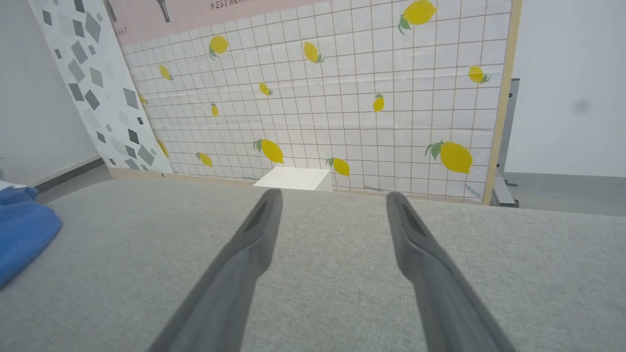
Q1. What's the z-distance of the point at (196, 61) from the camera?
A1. 89.9 cm

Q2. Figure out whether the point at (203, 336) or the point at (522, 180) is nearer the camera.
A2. The point at (203, 336)

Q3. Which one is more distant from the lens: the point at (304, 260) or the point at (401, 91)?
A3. The point at (401, 91)

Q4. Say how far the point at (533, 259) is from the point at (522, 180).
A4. 79.0 cm

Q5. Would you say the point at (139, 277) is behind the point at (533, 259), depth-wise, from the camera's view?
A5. Yes

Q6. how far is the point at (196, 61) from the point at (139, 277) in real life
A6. 85.4 cm

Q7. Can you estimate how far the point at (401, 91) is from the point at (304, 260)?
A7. 58.9 cm

